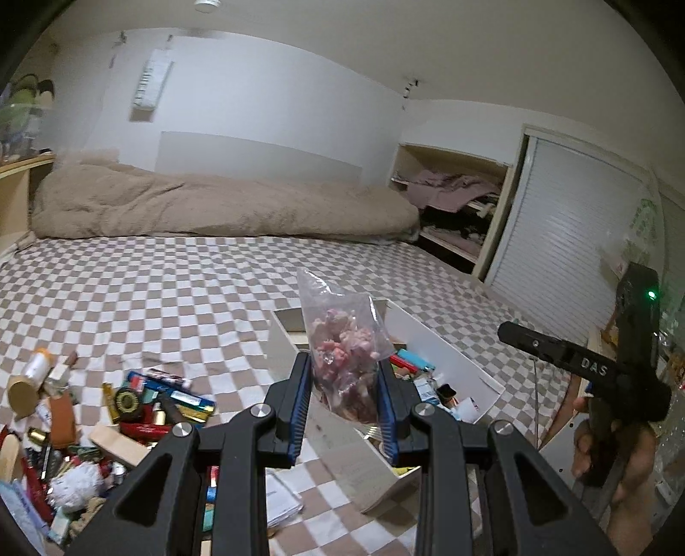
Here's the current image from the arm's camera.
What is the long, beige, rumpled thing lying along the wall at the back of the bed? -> A blanket or bedding
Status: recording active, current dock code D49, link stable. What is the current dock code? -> D49
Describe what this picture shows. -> A black gripper holds a clear bag of pinkish items over a bed with a checkered cover, where a white box and a pile of assorted small items sit, while a hand holds another black device at the right.
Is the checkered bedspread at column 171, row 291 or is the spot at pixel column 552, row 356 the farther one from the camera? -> The checkered bedspread at column 171, row 291
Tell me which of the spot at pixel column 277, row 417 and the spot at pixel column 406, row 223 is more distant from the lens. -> The spot at pixel column 406, row 223
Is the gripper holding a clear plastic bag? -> Yes, a clear plastic bag is held between the gripper's jaws.
